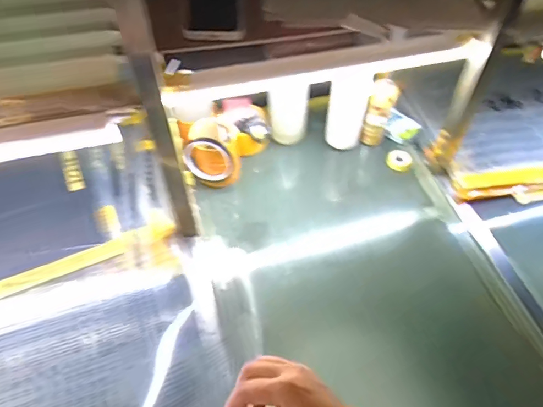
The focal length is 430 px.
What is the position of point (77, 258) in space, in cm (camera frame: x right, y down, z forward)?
(-31.2, 8.9, 71.2)

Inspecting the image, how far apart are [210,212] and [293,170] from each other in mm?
258

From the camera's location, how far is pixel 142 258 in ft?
2.383

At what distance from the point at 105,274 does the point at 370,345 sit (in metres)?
0.524

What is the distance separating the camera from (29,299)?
0.674 meters

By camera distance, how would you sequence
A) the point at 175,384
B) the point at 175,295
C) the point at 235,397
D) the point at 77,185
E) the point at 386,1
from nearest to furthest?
1. the point at 235,397
2. the point at 175,384
3. the point at 175,295
4. the point at 77,185
5. the point at 386,1

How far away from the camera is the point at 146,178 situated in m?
0.840

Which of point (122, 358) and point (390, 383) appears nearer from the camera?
point (122, 358)

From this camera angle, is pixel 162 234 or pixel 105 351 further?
pixel 162 234

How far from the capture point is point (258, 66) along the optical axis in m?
0.834

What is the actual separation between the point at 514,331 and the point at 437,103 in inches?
17.52

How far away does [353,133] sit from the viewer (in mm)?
887

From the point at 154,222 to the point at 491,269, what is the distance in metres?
0.604

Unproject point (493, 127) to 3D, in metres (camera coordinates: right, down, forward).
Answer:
(0.612, -0.209, 1.151)

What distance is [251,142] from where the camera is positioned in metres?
0.841

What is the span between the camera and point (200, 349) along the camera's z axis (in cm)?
64.3

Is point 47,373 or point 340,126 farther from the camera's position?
point 340,126

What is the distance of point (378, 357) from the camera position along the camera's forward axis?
33.69 inches

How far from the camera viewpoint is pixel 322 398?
1.274 feet

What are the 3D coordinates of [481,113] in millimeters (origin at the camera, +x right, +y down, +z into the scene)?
(582, -250, 1161)

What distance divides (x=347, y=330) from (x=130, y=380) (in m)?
0.454

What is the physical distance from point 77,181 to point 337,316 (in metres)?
0.581

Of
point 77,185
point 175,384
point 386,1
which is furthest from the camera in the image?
point 386,1
